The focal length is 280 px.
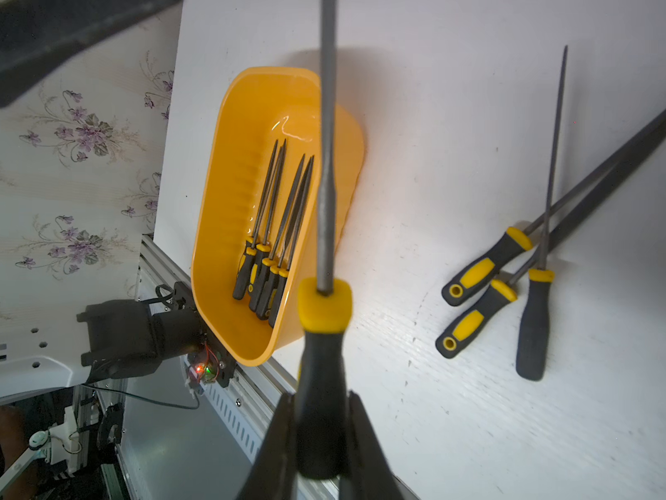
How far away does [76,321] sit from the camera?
0.294 m

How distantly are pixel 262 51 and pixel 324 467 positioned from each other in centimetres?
40.2

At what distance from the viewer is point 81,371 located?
0.283m

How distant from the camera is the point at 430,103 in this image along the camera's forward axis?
0.221m

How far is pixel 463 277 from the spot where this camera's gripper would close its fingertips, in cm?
13.9

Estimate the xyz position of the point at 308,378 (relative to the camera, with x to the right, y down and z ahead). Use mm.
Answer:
(-6, 30, 71)

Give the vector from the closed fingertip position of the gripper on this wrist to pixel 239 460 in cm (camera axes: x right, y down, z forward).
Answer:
(-12.0, 21.3, 27.4)

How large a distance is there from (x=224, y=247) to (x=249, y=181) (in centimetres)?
8.2

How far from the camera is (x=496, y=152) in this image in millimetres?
195

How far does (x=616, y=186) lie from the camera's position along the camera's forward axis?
0.161 m

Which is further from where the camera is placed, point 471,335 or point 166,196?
point 166,196

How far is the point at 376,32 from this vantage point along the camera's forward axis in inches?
9.77

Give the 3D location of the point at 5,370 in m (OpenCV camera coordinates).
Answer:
(-0.310, 0.106, 0.243)

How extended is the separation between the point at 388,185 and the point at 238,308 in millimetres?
210

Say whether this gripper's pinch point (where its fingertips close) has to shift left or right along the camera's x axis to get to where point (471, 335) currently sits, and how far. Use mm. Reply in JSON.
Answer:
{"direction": "right", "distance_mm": 97}

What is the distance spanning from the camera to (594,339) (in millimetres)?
167

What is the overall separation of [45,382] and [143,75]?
0.514 m

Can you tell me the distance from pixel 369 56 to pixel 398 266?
0.577ft

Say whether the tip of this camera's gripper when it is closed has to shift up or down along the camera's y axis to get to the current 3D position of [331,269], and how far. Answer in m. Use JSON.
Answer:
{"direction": "up", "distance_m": 0.045}

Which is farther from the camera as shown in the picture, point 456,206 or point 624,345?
point 456,206

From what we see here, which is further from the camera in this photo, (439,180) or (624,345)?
(439,180)

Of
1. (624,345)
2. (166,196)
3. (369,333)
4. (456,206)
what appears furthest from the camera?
(166,196)

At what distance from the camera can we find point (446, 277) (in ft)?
0.701

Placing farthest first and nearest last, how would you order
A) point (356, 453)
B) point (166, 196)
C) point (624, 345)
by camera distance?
point (166, 196)
point (624, 345)
point (356, 453)

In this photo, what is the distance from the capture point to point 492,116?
196mm

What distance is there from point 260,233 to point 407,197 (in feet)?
0.611

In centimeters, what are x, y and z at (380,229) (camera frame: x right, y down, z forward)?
(4.0, -1.6, 24.6)
